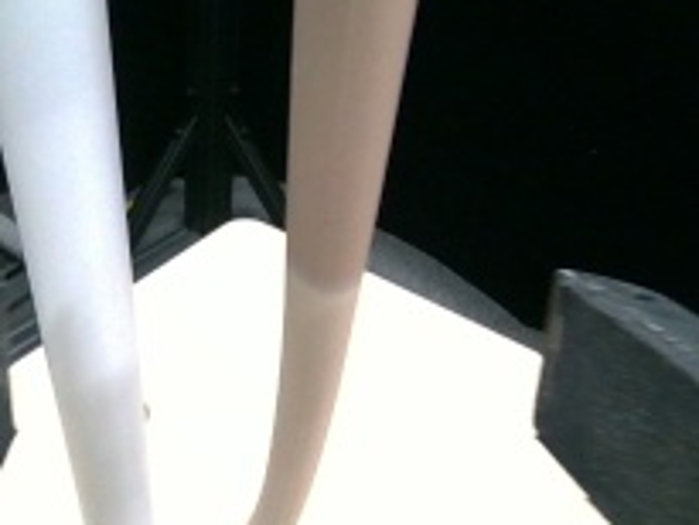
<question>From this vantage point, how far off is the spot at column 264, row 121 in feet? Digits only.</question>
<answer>5</answer>
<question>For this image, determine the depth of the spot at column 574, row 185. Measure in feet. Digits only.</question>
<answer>4</answer>
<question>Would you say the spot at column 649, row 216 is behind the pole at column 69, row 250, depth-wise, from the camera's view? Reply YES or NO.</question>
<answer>YES.</answer>
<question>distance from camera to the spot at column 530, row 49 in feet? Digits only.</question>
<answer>4</answer>
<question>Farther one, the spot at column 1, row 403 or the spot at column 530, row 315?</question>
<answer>spot at column 530, row 315</answer>
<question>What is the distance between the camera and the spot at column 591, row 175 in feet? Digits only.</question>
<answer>4</answer>
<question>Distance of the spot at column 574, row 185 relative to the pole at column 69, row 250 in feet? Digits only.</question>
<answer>4</answer>
